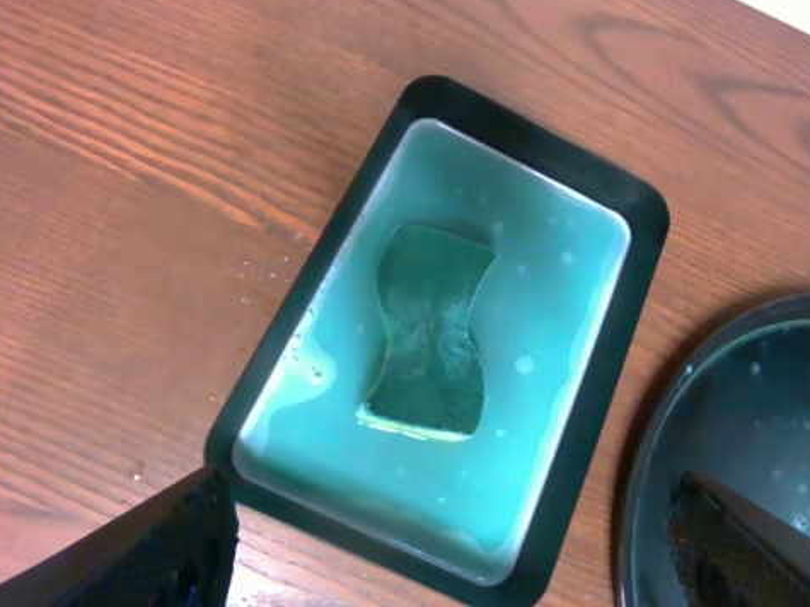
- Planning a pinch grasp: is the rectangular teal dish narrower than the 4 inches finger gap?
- No.
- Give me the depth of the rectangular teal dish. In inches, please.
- 12.6 inches from the camera.
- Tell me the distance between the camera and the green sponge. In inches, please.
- That's 11.8 inches.
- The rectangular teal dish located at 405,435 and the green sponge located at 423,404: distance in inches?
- Roughly 1.3 inches.
